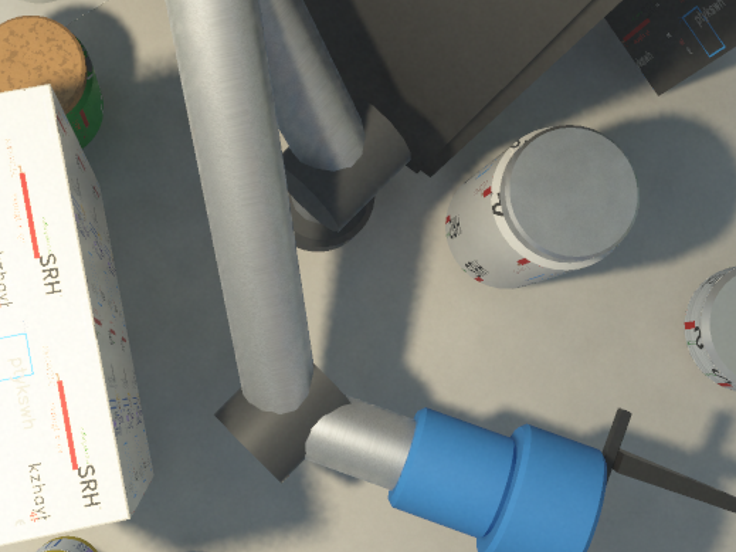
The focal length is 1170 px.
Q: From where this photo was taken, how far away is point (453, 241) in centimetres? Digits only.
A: 77.4
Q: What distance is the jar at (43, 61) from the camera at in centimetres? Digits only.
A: 66.4
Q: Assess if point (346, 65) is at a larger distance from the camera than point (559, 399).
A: no
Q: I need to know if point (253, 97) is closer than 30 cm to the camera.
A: no
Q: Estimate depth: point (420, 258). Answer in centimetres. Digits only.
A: 79.1
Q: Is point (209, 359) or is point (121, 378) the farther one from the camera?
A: point (209, 359)
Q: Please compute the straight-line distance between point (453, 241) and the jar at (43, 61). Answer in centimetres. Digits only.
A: 28.5
